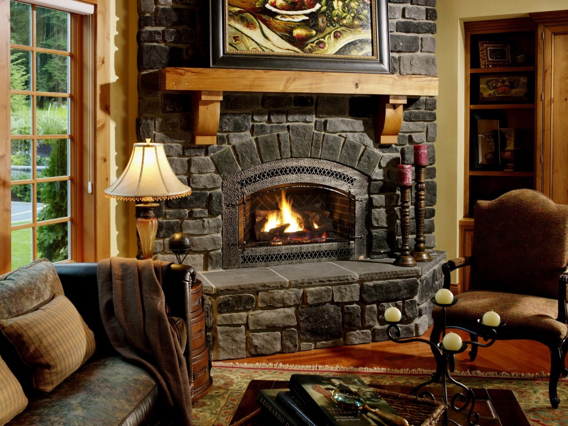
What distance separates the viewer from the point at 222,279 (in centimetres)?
379

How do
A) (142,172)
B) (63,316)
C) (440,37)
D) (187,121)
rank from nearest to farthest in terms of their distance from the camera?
(63,316) → (142,172) → (187,121) → (440,37)

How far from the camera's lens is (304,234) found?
4359 mm

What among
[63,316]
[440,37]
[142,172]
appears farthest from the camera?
[440,37]

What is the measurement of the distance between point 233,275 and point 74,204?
107 cm

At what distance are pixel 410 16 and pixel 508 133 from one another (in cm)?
131

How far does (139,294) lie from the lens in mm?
2721

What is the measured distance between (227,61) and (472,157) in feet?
7.48

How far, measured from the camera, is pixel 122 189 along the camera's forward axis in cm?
323

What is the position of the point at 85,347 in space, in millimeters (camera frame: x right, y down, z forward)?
(-804, 545, 2491)

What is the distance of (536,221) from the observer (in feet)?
11.3

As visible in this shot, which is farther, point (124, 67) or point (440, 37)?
point (440, 37)

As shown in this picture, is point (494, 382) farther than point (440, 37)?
No

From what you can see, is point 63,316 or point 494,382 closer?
point 63,316

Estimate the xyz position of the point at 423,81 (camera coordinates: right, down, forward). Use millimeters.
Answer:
(963, -905, 4224)

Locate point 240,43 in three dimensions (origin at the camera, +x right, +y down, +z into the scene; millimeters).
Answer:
(-270, -1049, 3804)

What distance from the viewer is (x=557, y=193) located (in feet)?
14.8

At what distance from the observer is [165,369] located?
102 inches

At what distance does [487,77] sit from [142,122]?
278 cm

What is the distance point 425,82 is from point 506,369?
195 cm

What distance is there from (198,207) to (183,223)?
0.14 m

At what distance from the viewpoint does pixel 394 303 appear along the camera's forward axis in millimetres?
4096

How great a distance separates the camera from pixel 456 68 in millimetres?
4711
